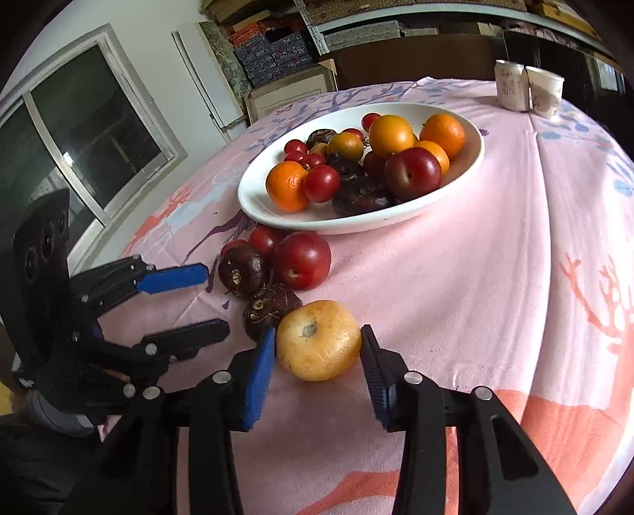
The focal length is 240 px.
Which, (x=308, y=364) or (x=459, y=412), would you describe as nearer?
(x=459, y=412)

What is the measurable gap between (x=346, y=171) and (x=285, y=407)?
0.177m

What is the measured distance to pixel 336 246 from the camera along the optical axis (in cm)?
18.6

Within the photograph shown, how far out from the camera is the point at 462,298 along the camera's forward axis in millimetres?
122

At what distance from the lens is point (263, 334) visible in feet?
0.367

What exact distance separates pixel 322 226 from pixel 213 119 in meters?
1.539

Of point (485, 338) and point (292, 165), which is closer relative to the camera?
point (485, 338)

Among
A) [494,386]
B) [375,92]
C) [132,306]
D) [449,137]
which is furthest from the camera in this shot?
[375,92]

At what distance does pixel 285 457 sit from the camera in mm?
98

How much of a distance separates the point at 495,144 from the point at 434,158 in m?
0.163

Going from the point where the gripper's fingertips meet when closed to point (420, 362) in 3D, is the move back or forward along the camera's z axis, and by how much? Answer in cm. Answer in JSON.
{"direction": "back", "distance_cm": 2.0}

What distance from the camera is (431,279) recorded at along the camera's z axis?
0.455 feet

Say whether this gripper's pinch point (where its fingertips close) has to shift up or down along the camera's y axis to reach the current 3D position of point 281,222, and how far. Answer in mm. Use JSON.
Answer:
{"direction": "up", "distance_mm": 70}

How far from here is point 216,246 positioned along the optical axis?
0.251 meters

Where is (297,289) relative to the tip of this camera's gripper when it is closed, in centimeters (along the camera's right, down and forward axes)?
(-1.5, -2.4, 2.9)

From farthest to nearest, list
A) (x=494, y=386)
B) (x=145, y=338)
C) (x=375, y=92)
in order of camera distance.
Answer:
1. (x=375, y=92)
2. (x=145, y=338)
3. (x=494, y=386)

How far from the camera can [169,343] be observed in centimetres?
11.2

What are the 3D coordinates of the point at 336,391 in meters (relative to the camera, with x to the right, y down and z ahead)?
(0.009, 0.063, 0.115)

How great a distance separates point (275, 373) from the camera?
13.4 centimetres

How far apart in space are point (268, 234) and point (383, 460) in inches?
6.59

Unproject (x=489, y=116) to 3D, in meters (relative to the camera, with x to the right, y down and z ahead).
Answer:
(0.258, -0.233, 0.246)

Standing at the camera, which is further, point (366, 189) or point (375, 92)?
point (375, 92)

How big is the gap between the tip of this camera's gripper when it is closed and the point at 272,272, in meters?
0.067

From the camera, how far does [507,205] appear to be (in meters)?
0.146

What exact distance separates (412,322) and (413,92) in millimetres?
494

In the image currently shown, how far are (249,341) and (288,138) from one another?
10.73 inches

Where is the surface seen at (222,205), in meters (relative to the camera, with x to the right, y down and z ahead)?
(-0.134, -0.090, 0.313)
